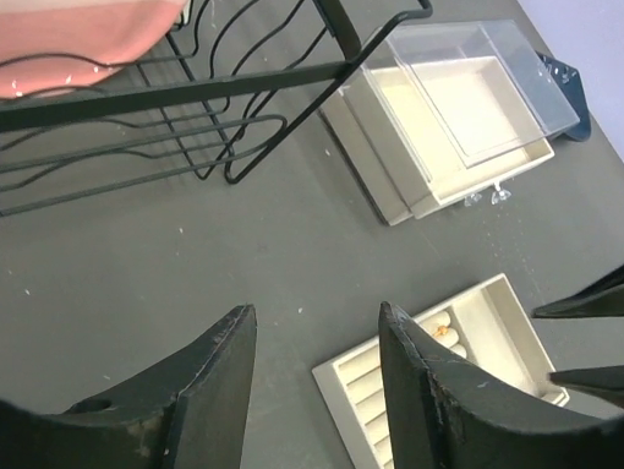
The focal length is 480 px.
Looking through the camera, the spot at pixel column 521, row 321 is about 17.9 inches away.
Along the camera's viewing axis, the spot at pixel column 133, row 371 is 11.3 inches out.
The z-distance from the camera to the spot at pixel column 132, row 416 is 2.5 inches.
Measured point to point, the spot at pixel column 133, row 371 and the spot at pixel column 557, row 267 are 19.3 inches apart.
The segment joining the spot at pixel column 334, row 333 and the spot at pixel column 132, row 416 has a length of 12.4 inches.
